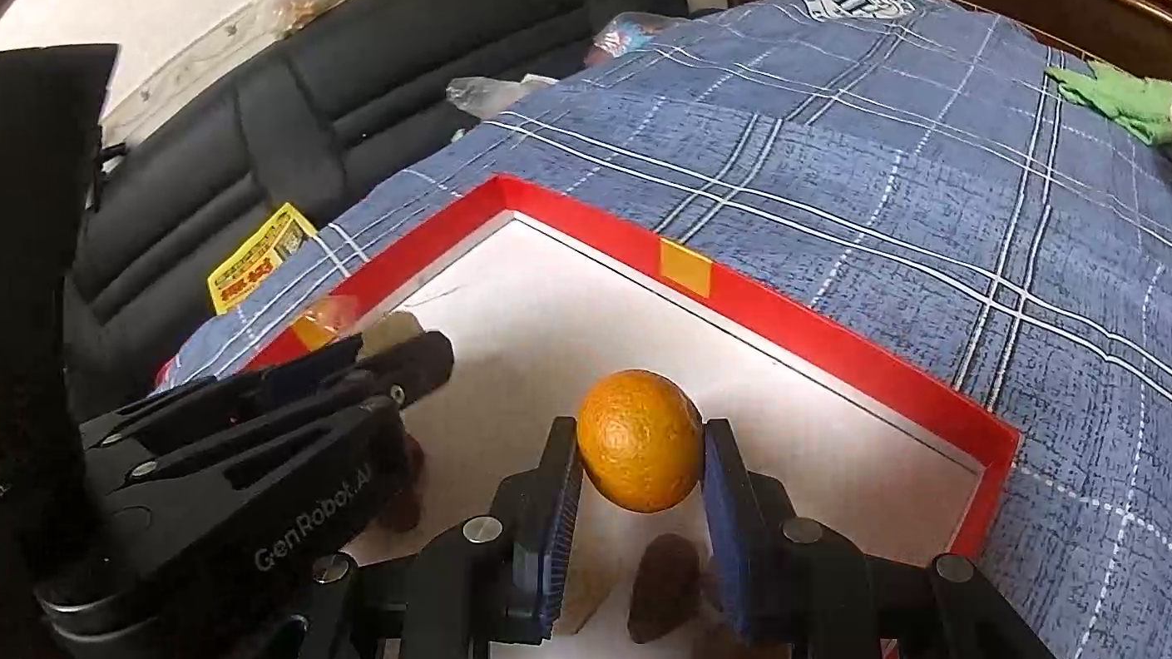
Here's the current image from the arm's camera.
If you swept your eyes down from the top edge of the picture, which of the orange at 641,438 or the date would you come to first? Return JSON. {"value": "the orange"}
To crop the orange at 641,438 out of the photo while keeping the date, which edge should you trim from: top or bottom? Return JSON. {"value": "top"}
